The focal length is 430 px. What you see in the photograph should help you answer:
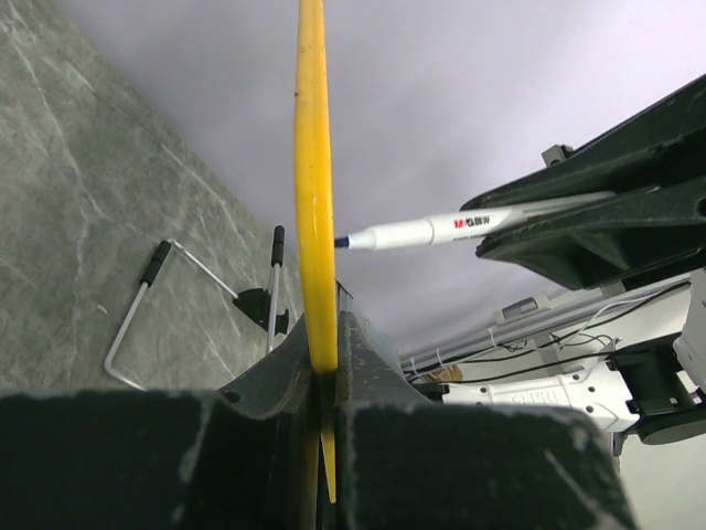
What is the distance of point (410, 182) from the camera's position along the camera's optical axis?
2.009 feet

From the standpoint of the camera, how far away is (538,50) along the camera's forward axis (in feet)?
1.625

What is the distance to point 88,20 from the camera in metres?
0.445

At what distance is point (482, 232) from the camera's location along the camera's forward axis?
0.500ft

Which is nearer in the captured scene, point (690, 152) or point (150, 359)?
point (690, 152)

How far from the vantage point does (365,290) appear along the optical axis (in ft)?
2.495

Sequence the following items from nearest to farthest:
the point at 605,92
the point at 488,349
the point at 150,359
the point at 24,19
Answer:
the point at 150,359, the point at 24,19, the point at 605,92, the point at 488,349

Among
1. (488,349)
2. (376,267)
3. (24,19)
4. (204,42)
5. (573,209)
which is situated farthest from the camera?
(488,349)

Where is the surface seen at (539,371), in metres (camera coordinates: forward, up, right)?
(0.779, -0.188, 0.342)

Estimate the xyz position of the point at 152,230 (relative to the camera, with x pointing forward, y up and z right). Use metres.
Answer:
(0.413, 0.036, -0.191)

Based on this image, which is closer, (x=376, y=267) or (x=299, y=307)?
(x=299, y=307)

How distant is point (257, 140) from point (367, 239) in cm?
46.0

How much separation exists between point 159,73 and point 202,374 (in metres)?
0.343

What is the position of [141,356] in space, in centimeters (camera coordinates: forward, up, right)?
(34.6, -7.1, -16.9)

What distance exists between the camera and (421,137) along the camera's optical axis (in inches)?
22.28

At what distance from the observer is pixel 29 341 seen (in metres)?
0.276

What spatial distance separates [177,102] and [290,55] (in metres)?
0.146

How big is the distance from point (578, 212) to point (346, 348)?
10.2cm

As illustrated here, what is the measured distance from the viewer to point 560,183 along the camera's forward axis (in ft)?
0.524

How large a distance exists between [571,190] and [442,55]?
0.396m

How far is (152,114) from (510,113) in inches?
17.02

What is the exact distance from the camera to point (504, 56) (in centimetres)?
49.9

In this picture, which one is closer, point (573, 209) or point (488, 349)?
point (573, 209)
